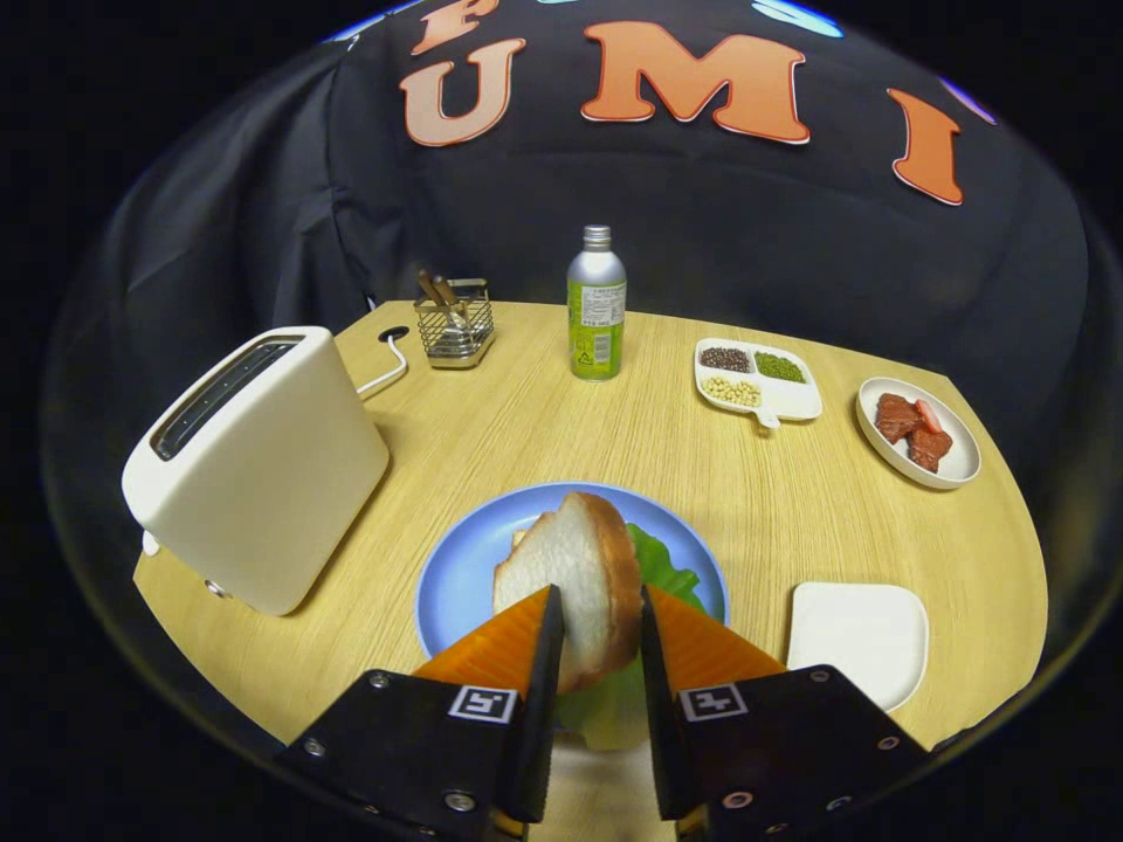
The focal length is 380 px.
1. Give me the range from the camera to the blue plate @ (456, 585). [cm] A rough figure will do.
23 cm
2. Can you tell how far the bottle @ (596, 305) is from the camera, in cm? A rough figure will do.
38 cm
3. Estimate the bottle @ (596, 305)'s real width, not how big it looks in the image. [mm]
62 mm
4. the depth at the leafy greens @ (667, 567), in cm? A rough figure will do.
24 cm
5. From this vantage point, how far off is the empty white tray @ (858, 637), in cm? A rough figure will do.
20 cm
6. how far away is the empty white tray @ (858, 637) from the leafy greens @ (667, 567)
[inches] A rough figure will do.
7 in
